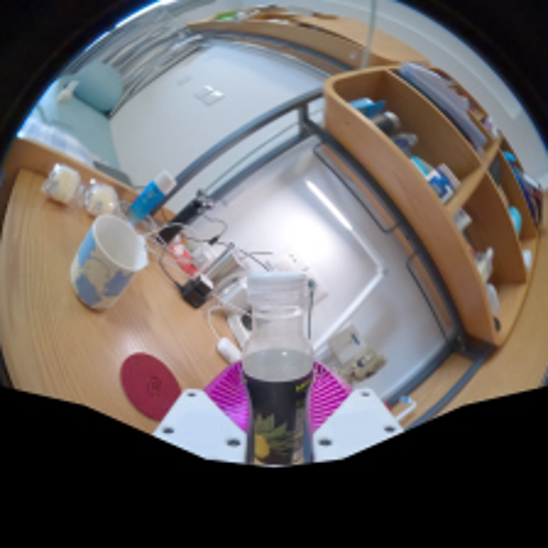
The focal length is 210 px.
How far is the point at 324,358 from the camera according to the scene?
1.918 feet

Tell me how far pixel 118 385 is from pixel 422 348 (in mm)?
794

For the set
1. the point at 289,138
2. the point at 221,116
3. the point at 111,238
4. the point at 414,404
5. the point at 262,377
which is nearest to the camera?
the point at 262,377

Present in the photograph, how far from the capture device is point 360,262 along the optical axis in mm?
593

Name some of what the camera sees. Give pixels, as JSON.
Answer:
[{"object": "wooden table", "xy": [62, 343]}]

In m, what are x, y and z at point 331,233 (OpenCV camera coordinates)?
(0.164, -0.114, 0.604)

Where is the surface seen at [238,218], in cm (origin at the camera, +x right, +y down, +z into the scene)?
(-11.3, -16.6, 63.8)

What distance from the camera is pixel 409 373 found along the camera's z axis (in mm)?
568

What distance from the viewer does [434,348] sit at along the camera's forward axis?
55.6 cm

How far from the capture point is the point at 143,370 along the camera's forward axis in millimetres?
197

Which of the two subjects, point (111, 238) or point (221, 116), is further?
point (221, 116)

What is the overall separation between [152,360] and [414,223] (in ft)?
1.960

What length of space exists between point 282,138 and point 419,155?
1.543 ft

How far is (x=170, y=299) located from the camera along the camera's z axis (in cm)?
35.9

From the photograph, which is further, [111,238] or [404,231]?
[404,231]

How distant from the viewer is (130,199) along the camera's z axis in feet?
1.242

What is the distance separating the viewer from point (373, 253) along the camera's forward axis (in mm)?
533

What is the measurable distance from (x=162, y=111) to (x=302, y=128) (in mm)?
782
